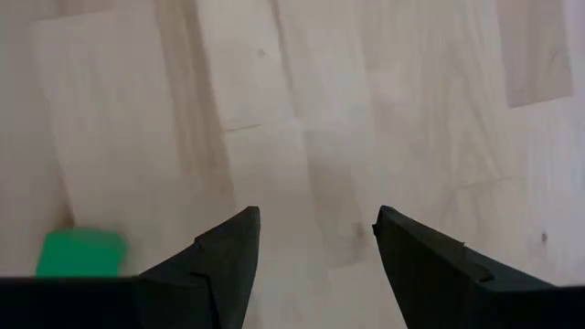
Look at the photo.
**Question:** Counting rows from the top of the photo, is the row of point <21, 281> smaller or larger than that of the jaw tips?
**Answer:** The row number is larger for point <21, 281>.

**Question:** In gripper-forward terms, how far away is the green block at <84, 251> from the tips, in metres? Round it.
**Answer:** Estimated 0.03 metres.

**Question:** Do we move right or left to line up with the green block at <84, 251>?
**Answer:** Left, no doubt.

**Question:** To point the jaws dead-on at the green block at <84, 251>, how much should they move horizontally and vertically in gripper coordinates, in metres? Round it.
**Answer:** Move the gripper 0.12 metres to the left and 0.04 metres down.

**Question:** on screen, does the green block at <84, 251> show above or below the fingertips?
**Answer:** In the image, the green block at <84, 251> is below the fingertips.

